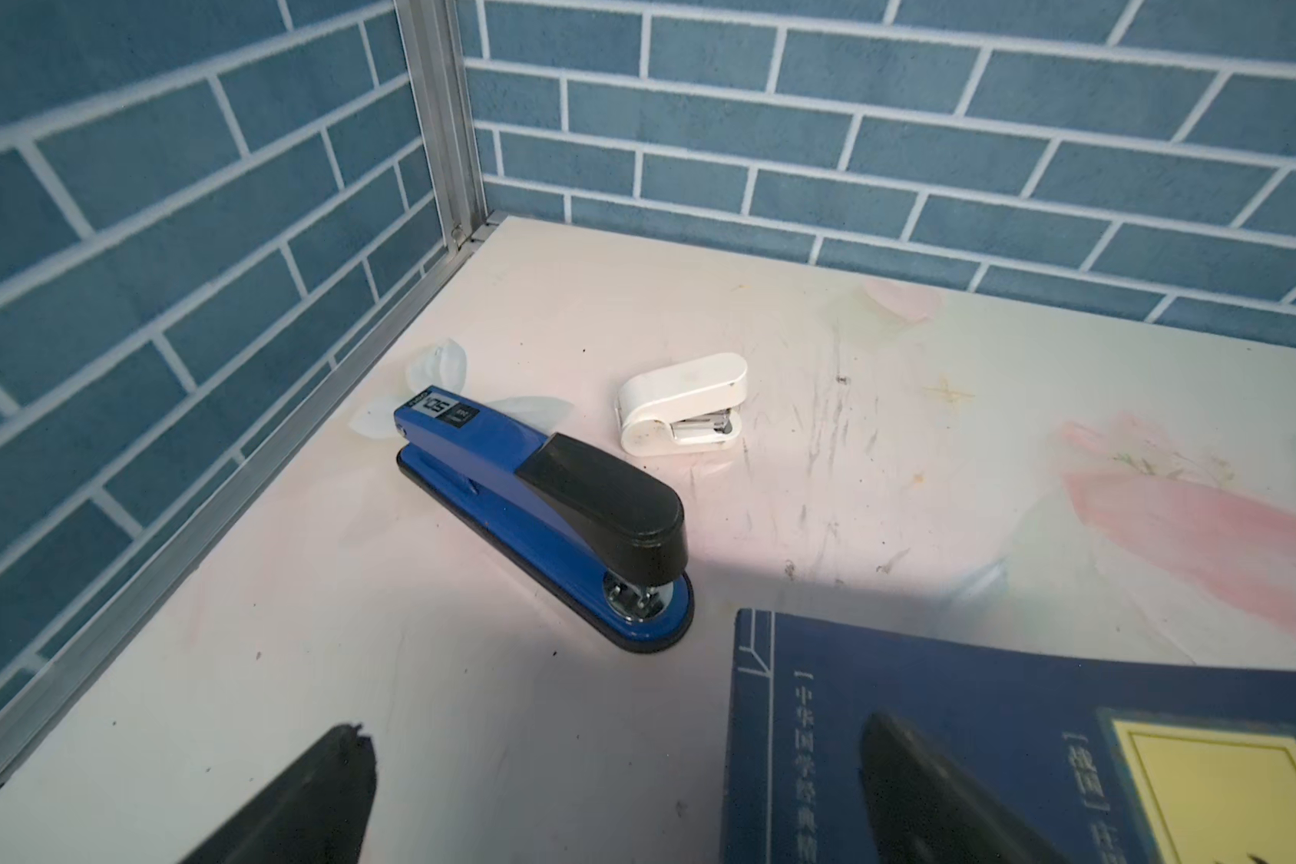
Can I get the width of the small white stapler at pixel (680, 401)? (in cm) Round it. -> Somewhere near 4 centimeters.
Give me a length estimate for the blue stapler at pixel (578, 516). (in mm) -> 148 millimeters or so.
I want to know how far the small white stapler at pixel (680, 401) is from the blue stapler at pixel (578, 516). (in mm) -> Approximately 89 millimeters.
